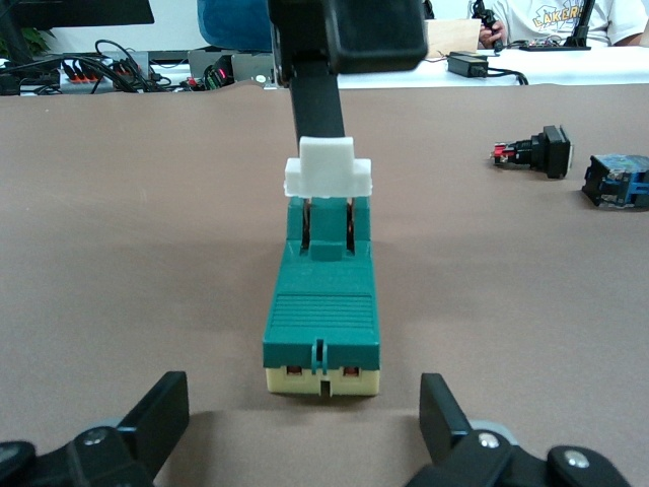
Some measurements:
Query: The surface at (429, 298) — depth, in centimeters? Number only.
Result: 20.6
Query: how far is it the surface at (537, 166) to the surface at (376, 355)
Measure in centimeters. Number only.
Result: 29.4
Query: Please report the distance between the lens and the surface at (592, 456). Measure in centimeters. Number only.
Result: 9.5
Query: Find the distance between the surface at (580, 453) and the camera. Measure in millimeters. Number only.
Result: 96
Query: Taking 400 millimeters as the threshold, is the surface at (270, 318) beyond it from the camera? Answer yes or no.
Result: no
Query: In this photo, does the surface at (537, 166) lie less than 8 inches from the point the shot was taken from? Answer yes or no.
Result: no
